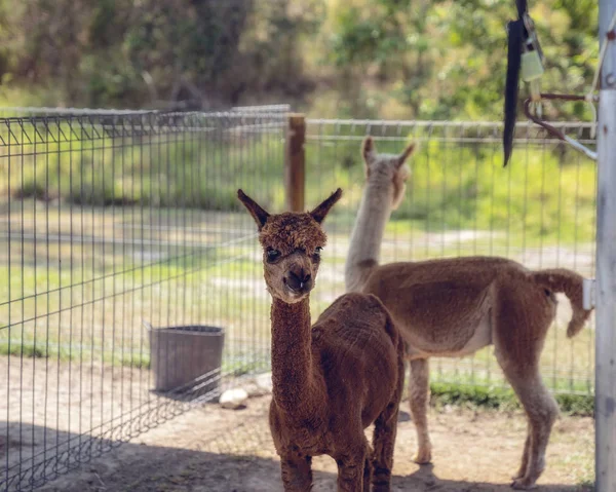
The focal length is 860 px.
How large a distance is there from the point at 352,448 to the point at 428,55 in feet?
53.5

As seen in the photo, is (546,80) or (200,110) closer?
(200,110)

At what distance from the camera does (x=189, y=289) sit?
9820 millimetres

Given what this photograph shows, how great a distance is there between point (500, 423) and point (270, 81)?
56.9 ft

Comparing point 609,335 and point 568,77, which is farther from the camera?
point 568,77

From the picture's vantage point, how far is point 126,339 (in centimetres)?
782

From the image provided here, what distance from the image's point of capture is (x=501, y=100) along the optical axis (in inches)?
427

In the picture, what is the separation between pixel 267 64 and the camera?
22.1 meters

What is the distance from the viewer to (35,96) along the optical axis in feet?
64.5

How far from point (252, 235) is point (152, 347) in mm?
1208

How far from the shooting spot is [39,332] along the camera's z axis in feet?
26.7

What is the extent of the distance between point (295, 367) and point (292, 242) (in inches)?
20.1

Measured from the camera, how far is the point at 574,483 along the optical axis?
5.11 meters

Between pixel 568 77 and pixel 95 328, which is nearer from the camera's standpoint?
pixel 95 328

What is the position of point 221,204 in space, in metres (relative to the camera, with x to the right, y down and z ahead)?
(-1.24, -0.59, 12.26)

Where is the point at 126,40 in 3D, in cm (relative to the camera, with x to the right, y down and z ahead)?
(-445, -504, 2112)

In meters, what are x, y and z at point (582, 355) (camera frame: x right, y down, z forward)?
(2.36, 0.94, 7.39)

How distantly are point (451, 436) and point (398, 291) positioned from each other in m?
1.28

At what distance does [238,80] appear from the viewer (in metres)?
22.0

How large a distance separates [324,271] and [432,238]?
2.37m

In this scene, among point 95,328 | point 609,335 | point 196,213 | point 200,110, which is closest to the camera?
point 609,335

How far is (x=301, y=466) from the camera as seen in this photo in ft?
12.0

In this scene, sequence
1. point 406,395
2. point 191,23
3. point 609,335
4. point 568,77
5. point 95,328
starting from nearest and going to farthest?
point 609,335 → point 406,395 → point 95,328 → point 568,77 → point 191,23
